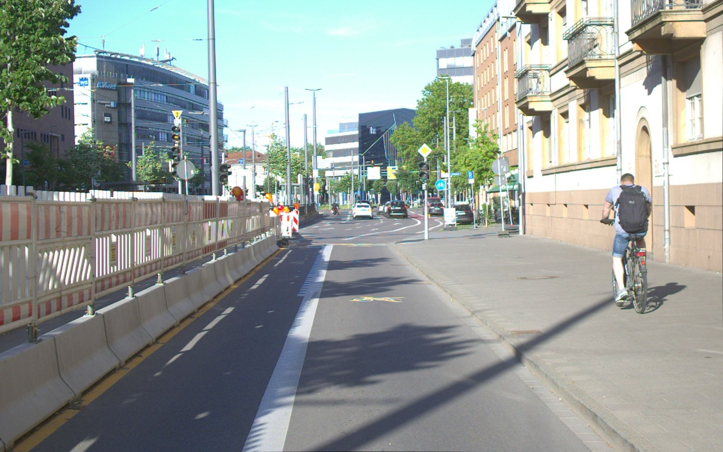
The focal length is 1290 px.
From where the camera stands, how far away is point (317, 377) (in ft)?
37.1

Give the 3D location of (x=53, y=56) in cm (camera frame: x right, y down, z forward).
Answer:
(-463, -248, 1953)

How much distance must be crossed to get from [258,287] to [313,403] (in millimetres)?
13341

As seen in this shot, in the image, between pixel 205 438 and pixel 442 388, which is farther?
pixel 442 388

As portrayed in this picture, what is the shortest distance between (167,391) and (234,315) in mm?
6921

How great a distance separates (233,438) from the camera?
27.7 feet

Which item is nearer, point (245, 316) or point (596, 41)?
point (245, 316)

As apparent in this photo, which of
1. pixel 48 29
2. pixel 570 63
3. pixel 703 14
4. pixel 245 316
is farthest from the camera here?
pixel 570 63

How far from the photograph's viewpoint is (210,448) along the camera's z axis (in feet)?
27.0

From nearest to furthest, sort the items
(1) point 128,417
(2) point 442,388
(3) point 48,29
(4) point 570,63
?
(1) point 128,417, (2) point 442,388, (3) point 48,29, (4) point 570,63

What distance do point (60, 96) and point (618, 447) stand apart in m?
13.6

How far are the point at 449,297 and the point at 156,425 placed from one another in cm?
1247

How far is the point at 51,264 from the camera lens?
962 cm

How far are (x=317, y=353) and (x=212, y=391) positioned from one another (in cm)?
274

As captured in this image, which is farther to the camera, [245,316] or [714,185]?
[714,185]

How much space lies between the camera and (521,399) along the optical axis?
1027 cm

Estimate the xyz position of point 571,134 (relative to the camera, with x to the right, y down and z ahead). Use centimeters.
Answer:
(670, -273, 4080)

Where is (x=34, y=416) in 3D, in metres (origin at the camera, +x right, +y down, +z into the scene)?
(-2.13, 1.28, 8.48)

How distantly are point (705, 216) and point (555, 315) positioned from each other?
9782 mm

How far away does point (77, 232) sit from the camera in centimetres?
1053

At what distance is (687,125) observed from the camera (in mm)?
25699

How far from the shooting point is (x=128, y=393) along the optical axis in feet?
34.2

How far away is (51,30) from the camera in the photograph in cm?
1934
